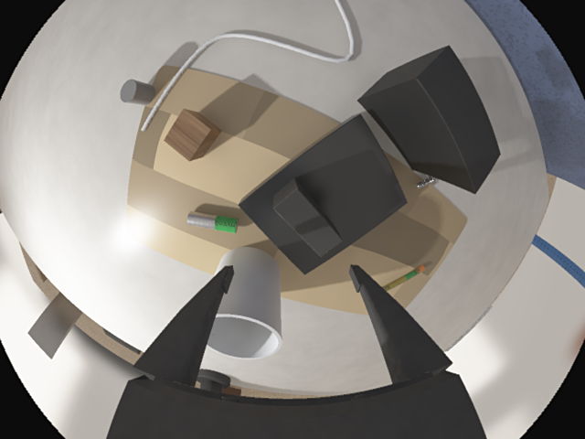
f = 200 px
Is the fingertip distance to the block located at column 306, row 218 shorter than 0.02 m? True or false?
False
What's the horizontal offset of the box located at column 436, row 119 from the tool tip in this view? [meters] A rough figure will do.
Measured left/right from the fingertips, the box located at column 436, row 119 sits 0.09 m to the right.
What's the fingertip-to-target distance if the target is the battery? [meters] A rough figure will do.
Straight-line range from the fingertips to the battery: 0.09 m.
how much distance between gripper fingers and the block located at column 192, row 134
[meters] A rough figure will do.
The distance separating the block located at column 192, row 134 from the fingertips is 0.12 m.
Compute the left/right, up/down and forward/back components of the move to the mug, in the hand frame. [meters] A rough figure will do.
The hand-frame displacement from the fingertips to the mug is 0.03 m to the left, 0.03 m down and 0.00 m back.
